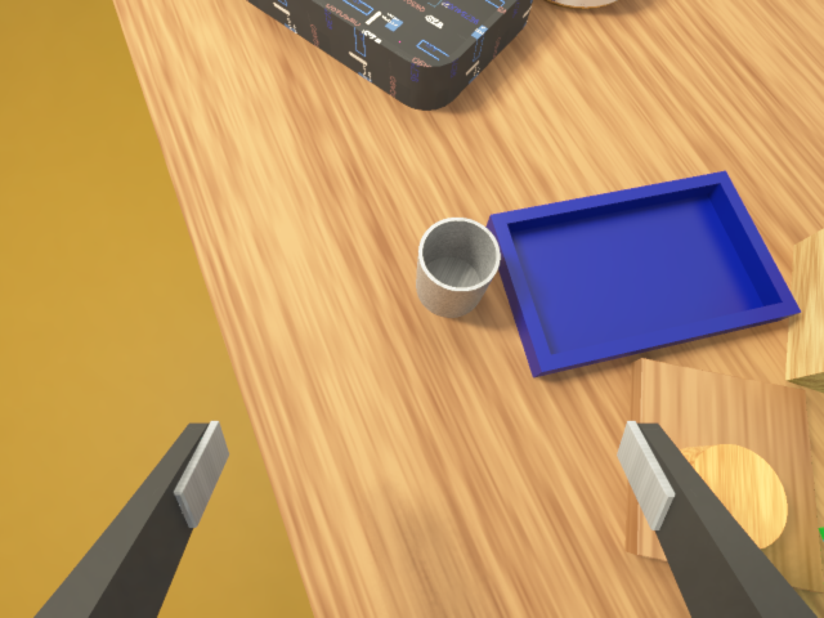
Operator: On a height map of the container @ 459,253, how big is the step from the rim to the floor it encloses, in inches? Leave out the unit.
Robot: 1.3
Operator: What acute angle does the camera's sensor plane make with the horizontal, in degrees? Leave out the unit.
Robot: 20
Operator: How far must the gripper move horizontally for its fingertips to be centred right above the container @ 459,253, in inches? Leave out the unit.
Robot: 3.1
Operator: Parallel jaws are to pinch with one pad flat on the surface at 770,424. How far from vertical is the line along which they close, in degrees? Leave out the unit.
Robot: 0
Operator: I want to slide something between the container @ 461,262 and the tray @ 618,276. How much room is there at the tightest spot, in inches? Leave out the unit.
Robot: 0.4
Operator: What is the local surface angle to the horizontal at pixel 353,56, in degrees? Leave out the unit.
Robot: 90
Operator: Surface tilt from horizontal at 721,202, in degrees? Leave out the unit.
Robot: 89
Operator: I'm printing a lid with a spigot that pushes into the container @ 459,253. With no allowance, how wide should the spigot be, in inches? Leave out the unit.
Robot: 1.2
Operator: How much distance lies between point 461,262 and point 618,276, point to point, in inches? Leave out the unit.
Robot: 3.1
